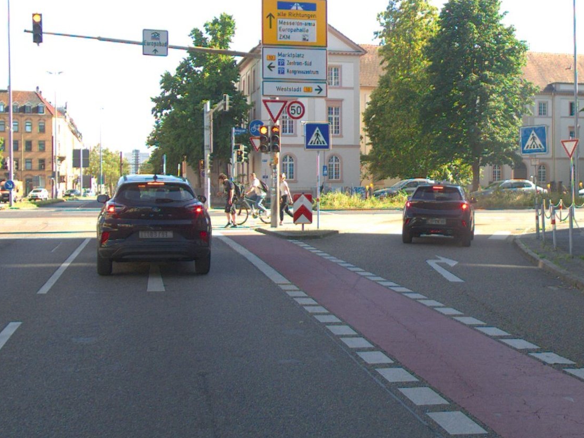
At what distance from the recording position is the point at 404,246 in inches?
822

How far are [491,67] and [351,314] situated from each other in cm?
6028

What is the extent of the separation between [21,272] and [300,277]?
449 centimetres

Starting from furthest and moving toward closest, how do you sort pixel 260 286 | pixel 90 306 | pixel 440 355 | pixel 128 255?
pixel 128 255 → pixel 260 286 → pixel 90 306 → pixel 440 355

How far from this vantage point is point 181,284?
12.8 metres

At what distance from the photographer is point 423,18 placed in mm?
73715

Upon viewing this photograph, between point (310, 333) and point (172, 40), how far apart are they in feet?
62.7

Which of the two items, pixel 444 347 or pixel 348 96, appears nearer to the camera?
pixel 444 347

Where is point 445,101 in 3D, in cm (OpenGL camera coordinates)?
(1223, 896, -6732)

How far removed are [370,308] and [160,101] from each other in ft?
222

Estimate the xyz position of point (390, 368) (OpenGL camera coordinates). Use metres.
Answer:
(0.82, -1.19, -7.12)

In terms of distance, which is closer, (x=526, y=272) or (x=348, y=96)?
(x=526, y=272)

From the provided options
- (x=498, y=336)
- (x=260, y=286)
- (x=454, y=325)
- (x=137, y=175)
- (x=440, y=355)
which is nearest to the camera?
(x=440, y=355)

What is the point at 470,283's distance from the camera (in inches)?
534

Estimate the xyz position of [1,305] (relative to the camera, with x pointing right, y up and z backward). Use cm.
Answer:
(-345, -98, -1071)

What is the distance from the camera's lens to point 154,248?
1340 centimetres

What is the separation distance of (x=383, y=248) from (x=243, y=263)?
16.8 ft

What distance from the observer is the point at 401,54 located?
76876 millimetres

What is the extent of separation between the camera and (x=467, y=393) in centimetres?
636

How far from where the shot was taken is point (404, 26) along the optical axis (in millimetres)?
72696

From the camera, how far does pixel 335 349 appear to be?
313 inches

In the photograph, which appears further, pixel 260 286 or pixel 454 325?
pixel 260 286

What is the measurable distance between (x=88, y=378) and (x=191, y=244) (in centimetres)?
674
